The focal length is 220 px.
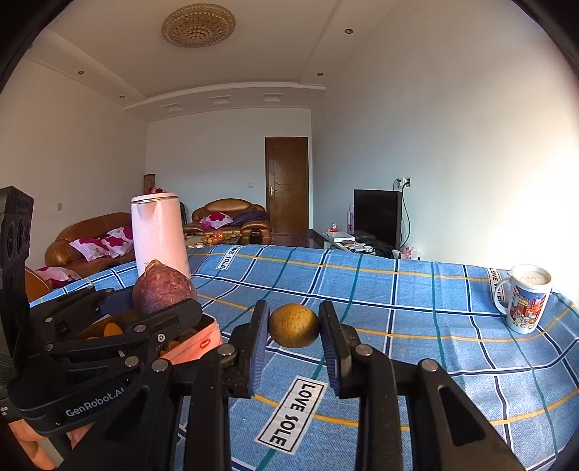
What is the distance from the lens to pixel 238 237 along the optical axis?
3034 mm

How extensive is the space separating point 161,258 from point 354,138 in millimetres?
2574

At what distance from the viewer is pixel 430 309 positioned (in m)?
0.321

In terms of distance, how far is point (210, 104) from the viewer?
3354 mm

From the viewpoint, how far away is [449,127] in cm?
97.0

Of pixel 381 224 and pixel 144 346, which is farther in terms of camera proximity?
pixel 381 224

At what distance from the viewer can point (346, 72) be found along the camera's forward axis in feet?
7.067

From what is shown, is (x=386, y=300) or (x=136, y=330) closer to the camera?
(x=136, y=330)

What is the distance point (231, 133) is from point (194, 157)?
34.30 inches

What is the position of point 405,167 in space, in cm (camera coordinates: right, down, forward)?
(90.9, -65.5, 153.4)

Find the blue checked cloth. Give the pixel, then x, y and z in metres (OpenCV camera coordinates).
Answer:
(415, 326), at (0.189, 0.117, 0.287)

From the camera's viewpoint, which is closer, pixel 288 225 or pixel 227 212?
pixel 227 212

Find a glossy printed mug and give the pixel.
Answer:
(525, 302)

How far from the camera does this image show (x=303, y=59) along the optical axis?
2.212 meters

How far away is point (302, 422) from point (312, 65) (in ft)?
11.472

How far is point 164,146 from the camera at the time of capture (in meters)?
3.649

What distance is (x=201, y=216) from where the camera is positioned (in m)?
3.729

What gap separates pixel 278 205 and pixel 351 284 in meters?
4.193

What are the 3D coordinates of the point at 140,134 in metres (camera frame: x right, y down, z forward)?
(-3.072, -2.342, 3.285)
